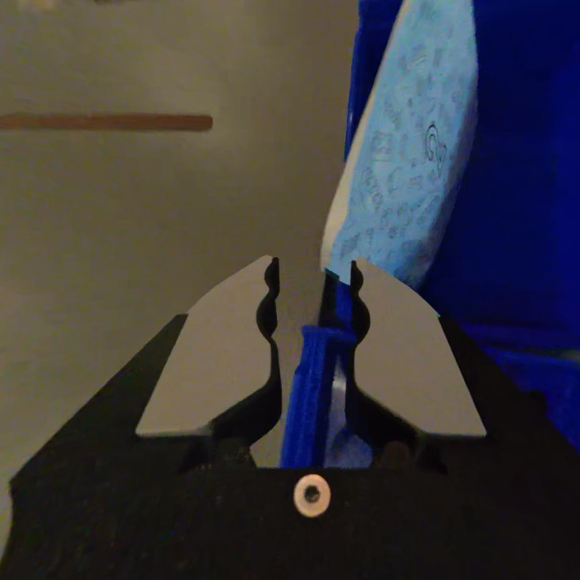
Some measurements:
Please report the distance between the lens and the thin wooden strip located at (81, 122).
[a] 5 inches [b] 9 inches [c] 16 inches

[c] 16 inches

Please report the distance between the lens and the white paper parts bag located at (411, 138).
[a] 7 inches [b] 12 inches

[a] 7 inches

Please report the distance between the lens and the grey table located at (109, 213).
[a] 26 inches [b] 15 inches

[b] 15 inches

Please report the distance between the lens and the point at (502, 21).
[a] 7 inches [b] 5 inches [c] 10 inches

[c] 10 inches

Please report the distance between the lens and the point at (514, 160).
[a] 114 inches [b] 11 inches [c] 25 inches [d] 53 inches

[b] 11 inches

Please report the distance between the lens and the point at (405, 25).
[a] 2 inches [b] 4 inches [c] 10 inches [d] 6 inches

[d] 6 inches

